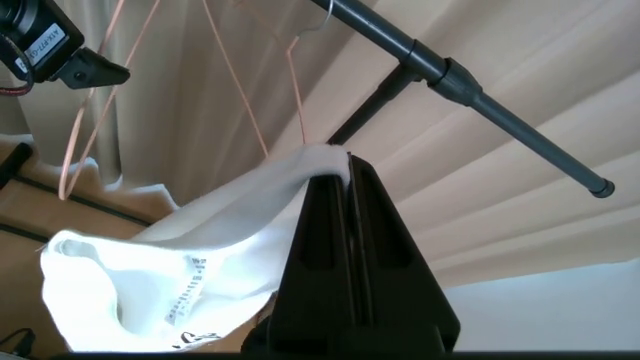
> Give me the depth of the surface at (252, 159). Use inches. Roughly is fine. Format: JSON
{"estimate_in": 35}
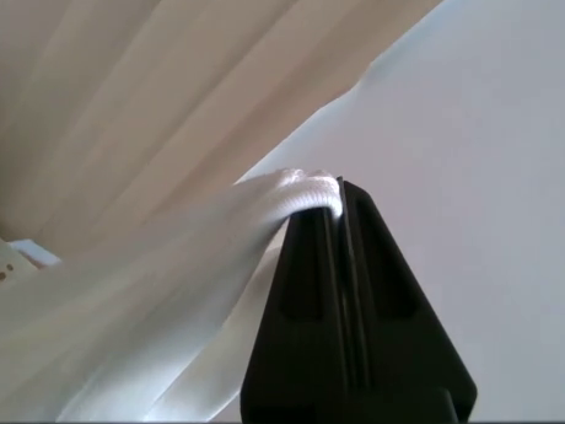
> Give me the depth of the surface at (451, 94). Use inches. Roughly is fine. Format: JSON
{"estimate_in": 29}
